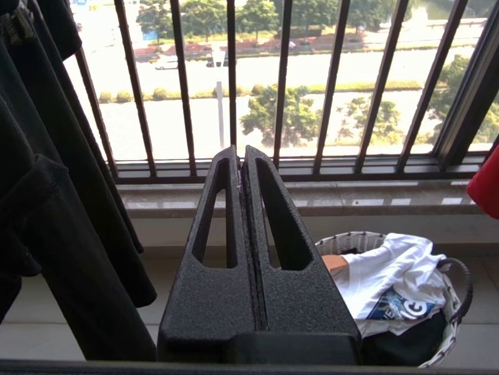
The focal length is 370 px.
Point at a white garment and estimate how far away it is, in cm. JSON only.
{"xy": [390, 285], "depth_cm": 87.8}
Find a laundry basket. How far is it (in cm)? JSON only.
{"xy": [339, 244], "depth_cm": 101.0}
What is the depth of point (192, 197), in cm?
123.3
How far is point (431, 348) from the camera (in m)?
0.78
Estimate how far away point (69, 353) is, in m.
1.16
